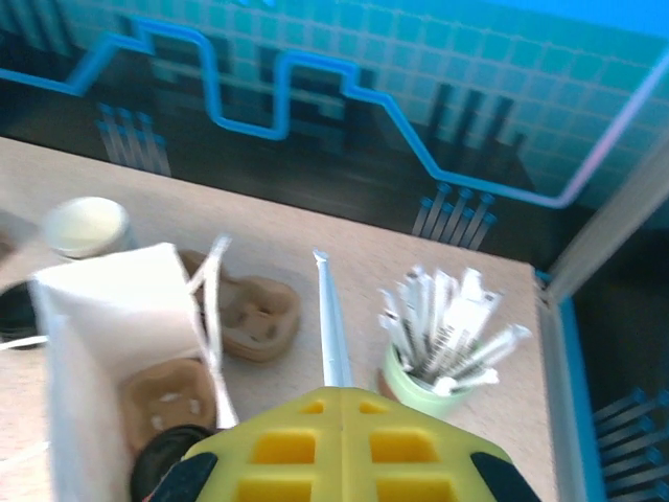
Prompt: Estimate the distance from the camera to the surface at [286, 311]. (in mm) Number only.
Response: 555

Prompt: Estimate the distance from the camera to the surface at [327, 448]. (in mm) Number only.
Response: 65

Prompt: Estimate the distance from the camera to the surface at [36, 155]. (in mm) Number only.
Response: 808

